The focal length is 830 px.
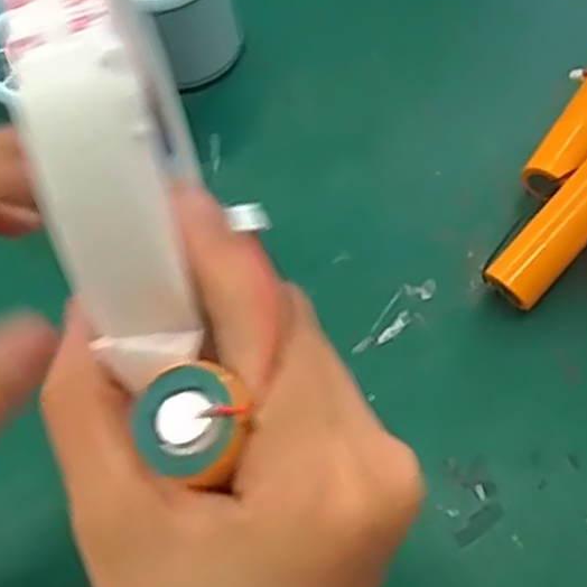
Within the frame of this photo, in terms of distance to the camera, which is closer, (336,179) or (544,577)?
(544,577)

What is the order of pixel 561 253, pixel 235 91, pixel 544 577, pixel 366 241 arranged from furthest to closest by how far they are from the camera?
pixel 235 91
pixel 366 241
pixel 561 253
pixel 544 577

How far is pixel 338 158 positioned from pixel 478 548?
17.1 cm

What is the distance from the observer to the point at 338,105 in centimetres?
37.5

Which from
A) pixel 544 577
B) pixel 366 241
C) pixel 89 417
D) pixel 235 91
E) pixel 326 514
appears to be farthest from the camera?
pixel 235 91

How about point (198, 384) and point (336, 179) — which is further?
point (336, 179)

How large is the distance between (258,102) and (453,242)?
114mm

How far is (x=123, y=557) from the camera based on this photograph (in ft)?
0.549

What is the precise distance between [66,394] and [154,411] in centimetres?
2.5

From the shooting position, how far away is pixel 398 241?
342mm

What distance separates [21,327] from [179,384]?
0.181ft

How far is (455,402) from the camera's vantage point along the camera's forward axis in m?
0.309

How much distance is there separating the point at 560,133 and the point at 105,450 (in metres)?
0.242

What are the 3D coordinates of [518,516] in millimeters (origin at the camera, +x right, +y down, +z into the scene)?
(79, 78, 291)

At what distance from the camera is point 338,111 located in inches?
14.75

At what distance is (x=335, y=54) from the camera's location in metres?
0.386

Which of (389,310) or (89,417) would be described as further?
(389,310)

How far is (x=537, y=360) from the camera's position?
0.312 meters

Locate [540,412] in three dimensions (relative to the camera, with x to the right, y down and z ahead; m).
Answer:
(0.091, 0.044, 0.304)

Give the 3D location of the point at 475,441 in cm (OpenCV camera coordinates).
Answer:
(6.6, 5.4, 30.3)

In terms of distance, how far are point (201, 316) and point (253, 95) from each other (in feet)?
0.757

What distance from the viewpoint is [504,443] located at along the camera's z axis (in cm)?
30.2

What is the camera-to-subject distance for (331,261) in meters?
0.340
